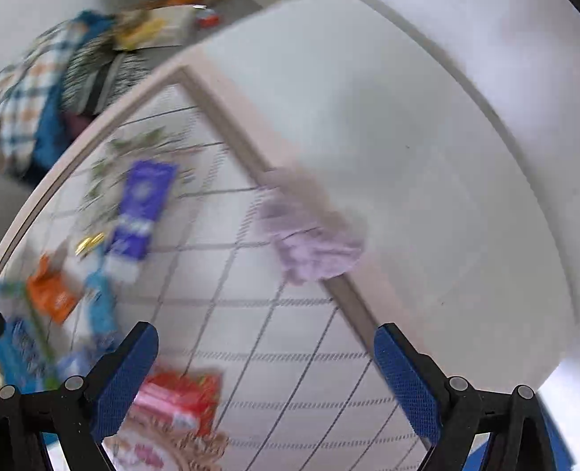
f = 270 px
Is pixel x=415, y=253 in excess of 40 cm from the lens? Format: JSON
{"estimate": false}
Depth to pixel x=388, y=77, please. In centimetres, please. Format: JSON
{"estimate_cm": 28.1}
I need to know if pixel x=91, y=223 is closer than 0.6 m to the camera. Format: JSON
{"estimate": true}
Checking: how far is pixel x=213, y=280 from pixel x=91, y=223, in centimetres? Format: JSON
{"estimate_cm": 18.3}
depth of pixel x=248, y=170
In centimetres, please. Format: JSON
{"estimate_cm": 27.4}
